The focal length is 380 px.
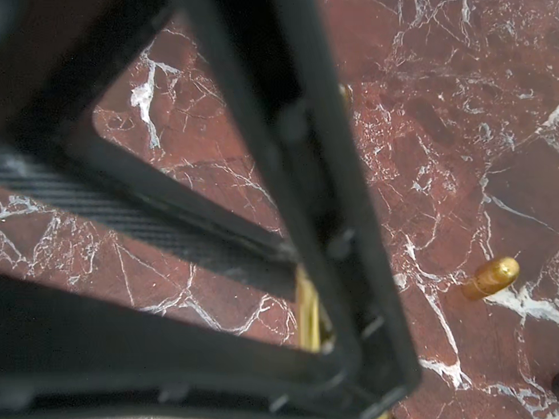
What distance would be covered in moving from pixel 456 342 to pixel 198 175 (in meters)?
0.24

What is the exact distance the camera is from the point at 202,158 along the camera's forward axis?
352 mm

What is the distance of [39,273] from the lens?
13.47 inches

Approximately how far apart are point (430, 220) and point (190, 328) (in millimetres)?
279

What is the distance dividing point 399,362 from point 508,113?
33.2 centimetres

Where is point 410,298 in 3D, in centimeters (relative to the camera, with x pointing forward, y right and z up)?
(28.1, 10.2, -6.3)

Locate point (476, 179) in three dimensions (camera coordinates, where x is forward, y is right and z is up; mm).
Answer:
(301, 166, 23)

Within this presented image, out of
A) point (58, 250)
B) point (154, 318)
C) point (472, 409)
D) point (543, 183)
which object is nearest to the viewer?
point (154, 318)

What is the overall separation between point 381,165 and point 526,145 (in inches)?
4.97

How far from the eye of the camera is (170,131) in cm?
36.7

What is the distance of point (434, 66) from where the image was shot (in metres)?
0.34

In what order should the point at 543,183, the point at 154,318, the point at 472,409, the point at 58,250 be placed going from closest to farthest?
the point at 154,318 → the point at 472,409 → the point at 543,183 → the point at 58,250

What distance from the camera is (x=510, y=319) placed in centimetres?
26.3

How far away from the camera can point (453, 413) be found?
252 mm

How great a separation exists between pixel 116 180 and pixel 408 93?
1.029 ft

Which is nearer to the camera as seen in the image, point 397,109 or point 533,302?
point 533,302

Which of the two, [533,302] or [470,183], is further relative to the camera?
[470,183]

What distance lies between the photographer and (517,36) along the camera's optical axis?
1.110 ft

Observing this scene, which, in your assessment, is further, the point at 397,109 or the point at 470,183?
the point at 397,109

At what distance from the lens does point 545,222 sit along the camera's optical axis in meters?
0.28

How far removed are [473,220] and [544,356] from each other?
0.10m

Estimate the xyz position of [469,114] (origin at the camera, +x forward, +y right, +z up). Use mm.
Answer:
(321, 169, 78)

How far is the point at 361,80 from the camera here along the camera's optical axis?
351 mm
